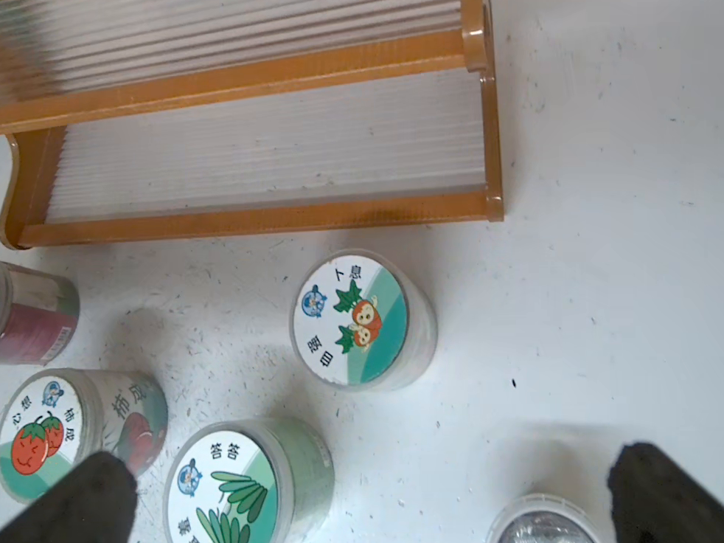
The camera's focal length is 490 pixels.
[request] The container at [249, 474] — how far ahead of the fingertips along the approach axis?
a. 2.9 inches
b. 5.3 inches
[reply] b
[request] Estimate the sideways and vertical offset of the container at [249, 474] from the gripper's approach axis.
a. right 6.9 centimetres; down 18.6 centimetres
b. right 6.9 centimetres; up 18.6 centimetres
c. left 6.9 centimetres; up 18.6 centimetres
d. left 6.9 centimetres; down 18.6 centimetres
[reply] d
